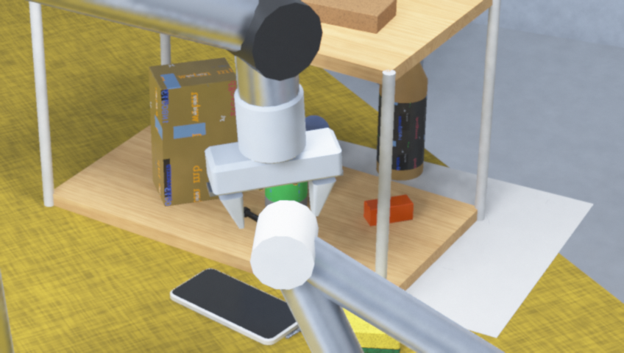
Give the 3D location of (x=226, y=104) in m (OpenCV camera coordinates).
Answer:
(-0.103, -0.087, 2.034)

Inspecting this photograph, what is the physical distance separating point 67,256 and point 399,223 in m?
0.40

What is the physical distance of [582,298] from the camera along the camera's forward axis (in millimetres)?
1942

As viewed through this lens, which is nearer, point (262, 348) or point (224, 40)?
point (224, 40)

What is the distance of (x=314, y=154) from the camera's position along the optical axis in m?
1.63

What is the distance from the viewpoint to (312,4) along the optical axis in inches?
72.91

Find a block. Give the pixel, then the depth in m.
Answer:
[397, 209], 2.043 m

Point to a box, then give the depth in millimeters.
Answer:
(189, 125), 2032 millimeters

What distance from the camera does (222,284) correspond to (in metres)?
1.94

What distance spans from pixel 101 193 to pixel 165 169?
0.10 meters

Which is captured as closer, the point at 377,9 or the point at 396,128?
the point at 377,9

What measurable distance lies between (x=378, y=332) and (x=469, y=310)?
0.14 metres

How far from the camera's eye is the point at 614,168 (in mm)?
3910

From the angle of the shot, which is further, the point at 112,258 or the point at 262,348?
the point at 112,258

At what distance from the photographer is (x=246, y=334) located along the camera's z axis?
6.111 feet

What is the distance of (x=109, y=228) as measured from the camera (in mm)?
2062

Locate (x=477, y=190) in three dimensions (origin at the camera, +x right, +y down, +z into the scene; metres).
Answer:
(0.202, 0.018, 2.070)

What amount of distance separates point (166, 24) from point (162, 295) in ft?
1.74

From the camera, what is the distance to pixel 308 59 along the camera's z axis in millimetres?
1561
